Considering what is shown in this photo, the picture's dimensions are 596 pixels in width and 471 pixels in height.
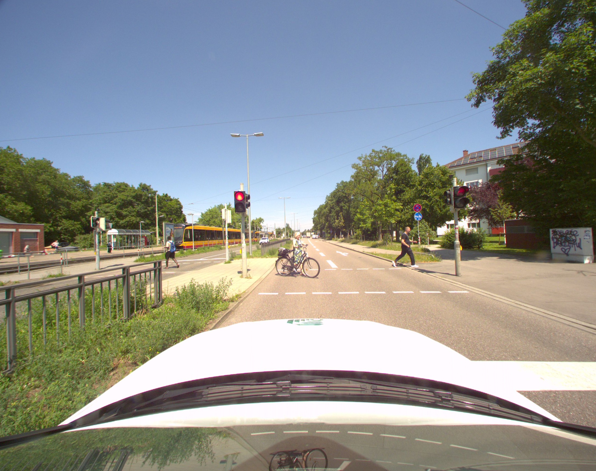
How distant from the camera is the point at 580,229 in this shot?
8813 millimetres

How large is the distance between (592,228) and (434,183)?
18529mm

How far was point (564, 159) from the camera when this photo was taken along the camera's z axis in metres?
11.2

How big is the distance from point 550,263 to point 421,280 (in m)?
6.24

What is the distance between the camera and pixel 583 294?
16.5 ft

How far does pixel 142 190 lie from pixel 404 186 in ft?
191

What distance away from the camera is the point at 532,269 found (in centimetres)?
783

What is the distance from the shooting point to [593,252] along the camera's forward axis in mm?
10175

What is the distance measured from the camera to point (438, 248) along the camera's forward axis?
718 inches

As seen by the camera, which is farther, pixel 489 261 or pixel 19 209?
pixel 19 209

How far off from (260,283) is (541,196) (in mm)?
14683

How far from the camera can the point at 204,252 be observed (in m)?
24.4

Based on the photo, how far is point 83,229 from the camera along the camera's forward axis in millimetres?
67575

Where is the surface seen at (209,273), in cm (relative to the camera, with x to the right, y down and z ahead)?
(-367, 153, 878)

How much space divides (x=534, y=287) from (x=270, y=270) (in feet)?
27.4

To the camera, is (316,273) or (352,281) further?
(316,273)

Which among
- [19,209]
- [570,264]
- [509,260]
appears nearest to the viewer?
[570,264]

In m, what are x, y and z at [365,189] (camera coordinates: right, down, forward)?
(8.98, -6.26, 31.55)

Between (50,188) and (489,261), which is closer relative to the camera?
(489,261)

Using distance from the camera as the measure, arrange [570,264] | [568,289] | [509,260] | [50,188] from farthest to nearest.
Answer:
[50,188] > [509,260] > [570,264] > [568,289]

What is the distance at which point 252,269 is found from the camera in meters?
9.73

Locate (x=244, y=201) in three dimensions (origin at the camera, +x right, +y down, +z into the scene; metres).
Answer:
(-1.97, -1.12, 7.64)

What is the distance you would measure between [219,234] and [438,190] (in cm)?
3273
